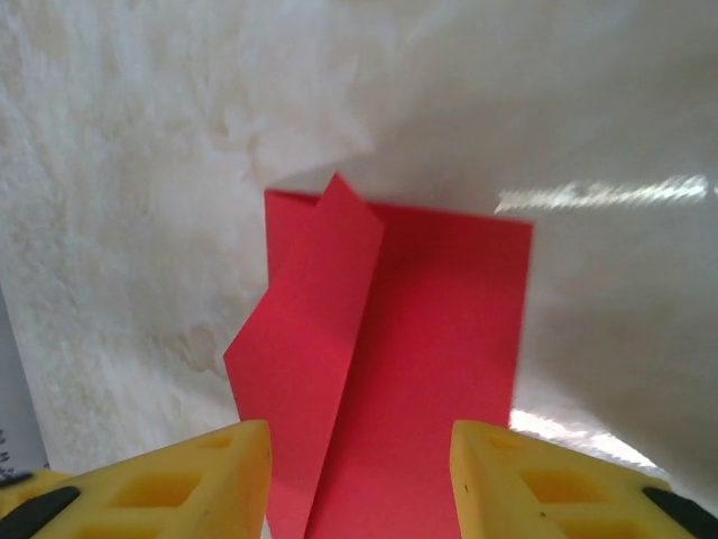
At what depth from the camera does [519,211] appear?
99 mm

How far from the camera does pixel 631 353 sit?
9.0 cm

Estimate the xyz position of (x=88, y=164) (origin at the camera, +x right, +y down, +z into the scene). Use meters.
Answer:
(-0.161, -0.065, 0.260)

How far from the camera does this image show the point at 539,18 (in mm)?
87

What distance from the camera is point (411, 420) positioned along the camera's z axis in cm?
13.4

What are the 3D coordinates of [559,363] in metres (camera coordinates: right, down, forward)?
(0.045, 0.020, 0.100)

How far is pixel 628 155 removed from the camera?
0.083 m

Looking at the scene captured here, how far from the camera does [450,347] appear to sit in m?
0.119

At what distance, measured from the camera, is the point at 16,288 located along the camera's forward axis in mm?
477

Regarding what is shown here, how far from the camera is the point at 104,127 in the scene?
0.763 ft

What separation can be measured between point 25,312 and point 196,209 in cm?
41.7

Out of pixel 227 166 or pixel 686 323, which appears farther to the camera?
pixel 227 166

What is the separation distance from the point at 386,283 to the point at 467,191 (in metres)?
0.037

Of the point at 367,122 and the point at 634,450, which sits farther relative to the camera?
the point at 367,122

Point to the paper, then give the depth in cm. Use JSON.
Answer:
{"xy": [415, 372], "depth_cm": 12.8}

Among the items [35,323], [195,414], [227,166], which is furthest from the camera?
[35,323]

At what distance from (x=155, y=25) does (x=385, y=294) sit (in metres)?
0.150

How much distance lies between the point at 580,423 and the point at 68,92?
0.303 metres
